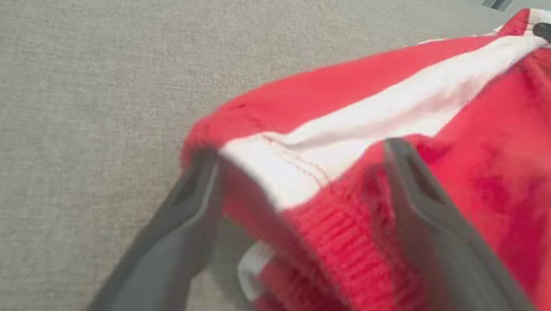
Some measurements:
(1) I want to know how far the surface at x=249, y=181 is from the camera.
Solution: 10.1 cm
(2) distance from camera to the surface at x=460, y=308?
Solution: 6.4 cm
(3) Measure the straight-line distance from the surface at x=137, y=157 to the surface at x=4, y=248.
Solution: 4.5 cm
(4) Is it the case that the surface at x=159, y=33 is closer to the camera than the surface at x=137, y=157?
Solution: no
